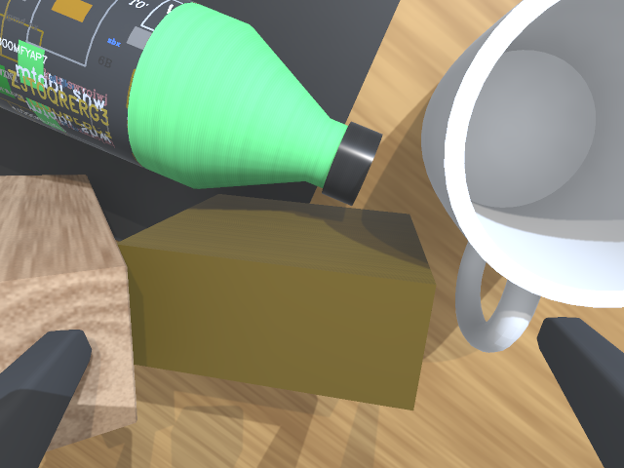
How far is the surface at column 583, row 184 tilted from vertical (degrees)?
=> Approximately 6 degrees.
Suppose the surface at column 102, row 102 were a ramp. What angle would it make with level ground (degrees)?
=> Approximately 16 degrees.
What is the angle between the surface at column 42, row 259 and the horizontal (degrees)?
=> Approximately 90 degrees.
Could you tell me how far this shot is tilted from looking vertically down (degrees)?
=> Approximately 18 degrees.
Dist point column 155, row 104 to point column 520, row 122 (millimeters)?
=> Approximately 147 mm.
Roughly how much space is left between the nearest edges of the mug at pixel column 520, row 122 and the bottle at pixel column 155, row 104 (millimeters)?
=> Approximately 15 mm.
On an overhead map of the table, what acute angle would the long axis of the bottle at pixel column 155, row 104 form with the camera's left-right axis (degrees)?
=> Approximately 21 degrees.
